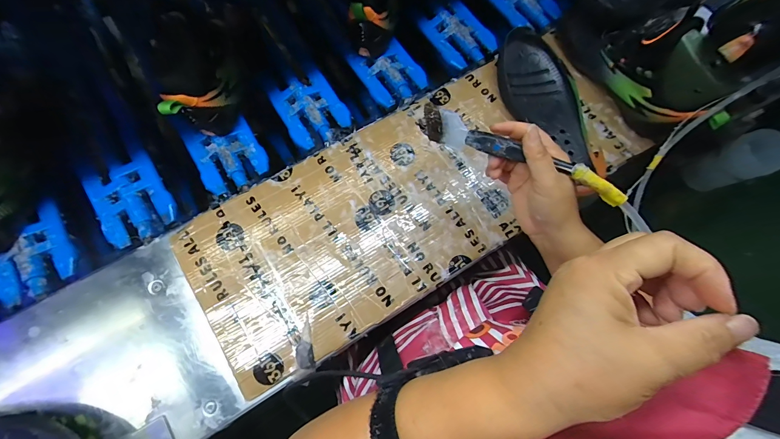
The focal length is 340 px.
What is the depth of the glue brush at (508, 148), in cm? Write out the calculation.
Edges: (422, 117), (639, 213)
True size across the view ~ 22.9 cm
Size in pixels = sqrt((639 - 422)**2 + (213 - 117)**2) = 237 px
Distance from the camera = focal length * true size / size in pixels = 340 * 22.9 / 237 = 32.9 cm
